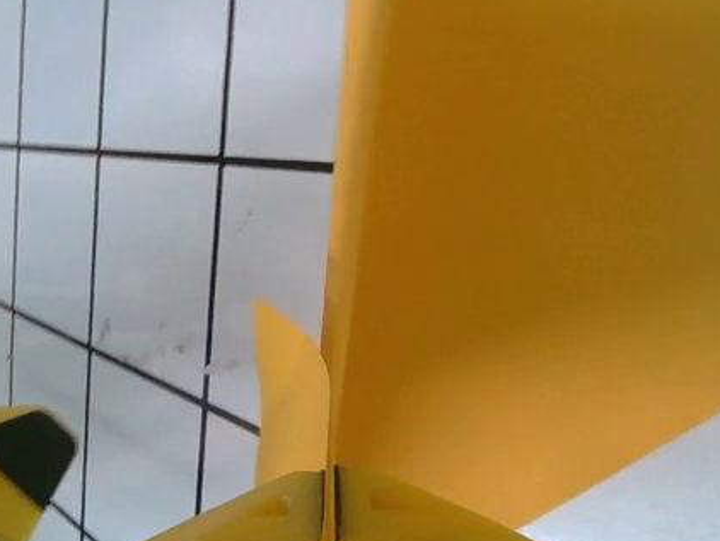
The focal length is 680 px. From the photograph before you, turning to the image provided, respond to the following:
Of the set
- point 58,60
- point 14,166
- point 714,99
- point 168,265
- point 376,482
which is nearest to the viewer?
point 376,482

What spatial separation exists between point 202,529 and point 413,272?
0.106 meters

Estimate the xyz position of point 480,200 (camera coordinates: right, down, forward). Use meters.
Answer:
(0.029, -0.017, 0.164)

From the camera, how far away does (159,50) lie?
28.8cm

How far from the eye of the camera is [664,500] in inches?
6.31

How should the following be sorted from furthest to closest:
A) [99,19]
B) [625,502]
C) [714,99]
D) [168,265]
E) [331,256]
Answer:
1. [99,19]
2. [168,265]
3. [331,256]
4. [625,502]
5. [714,99]

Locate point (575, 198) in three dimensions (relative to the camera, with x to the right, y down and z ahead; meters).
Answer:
(0.049, -0.017, 0.158)

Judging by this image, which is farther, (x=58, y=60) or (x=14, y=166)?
(x=14, y=166)

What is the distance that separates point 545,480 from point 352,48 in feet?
0.446

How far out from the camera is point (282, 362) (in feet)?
0.797

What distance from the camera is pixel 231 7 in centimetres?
25.5

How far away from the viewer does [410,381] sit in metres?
0.170

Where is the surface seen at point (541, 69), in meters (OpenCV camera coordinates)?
(0.042, -0.046, 0.157)

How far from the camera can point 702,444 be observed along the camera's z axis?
155 mm

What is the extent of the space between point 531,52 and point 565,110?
0.016m

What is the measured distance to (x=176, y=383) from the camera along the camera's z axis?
11.38 inches

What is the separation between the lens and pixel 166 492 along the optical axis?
297mm

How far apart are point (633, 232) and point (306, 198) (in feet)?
0.371

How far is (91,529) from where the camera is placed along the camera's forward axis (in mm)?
347

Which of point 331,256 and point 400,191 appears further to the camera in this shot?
point 331,256

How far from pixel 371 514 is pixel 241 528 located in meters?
0.015

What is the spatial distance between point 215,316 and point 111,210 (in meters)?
0.094

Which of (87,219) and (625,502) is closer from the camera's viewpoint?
(625,502)
